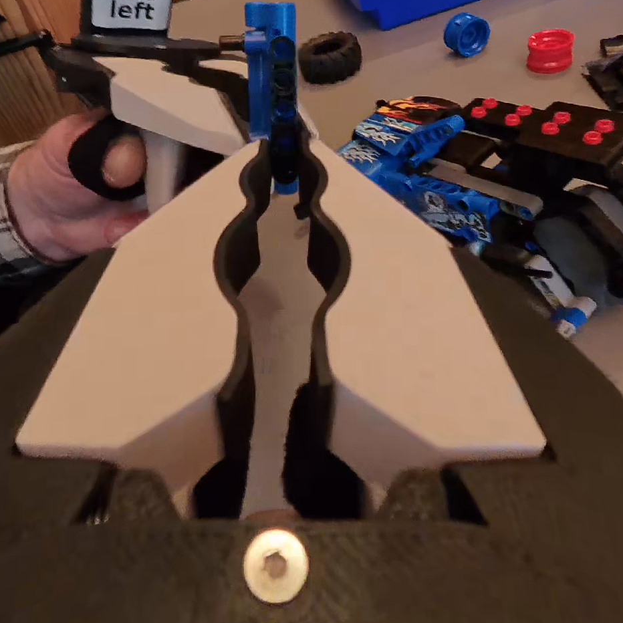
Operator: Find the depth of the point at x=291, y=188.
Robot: approximately 6.2 in
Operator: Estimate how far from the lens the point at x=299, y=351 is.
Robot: approximately 10.9 in
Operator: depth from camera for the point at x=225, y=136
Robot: approximately 5.9 in
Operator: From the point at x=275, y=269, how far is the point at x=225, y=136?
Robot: approximately 6.6 in
